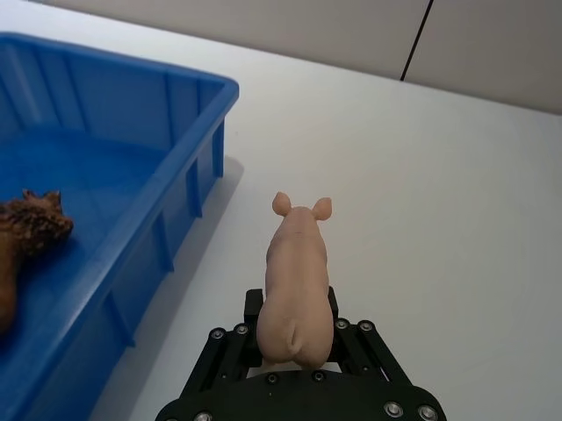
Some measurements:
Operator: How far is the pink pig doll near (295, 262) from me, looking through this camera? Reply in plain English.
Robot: The depth is 14.7 cm.
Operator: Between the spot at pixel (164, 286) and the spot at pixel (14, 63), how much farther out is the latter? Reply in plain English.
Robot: Just about 5.1 cm.
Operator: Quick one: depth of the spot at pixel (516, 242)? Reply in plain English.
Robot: It's roughly 27.0 cm from the lens.
